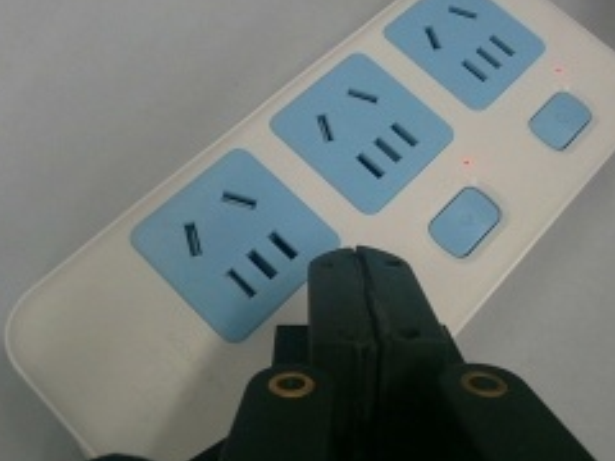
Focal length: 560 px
A list of the two items meant to run from right to left was accidentally written left to right. Which item heads that mistaken list, the power strip or the blue switch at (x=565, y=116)?
A) the power strip
B) the blue switch
=> A
To put the power strip at the image centre by sliding the object itself, should it move left or right?
A) left
B) right
=> A
Which way should I slide the picture under the crop box to centre the blue switch, left or right?
A) left
B) right
=> A
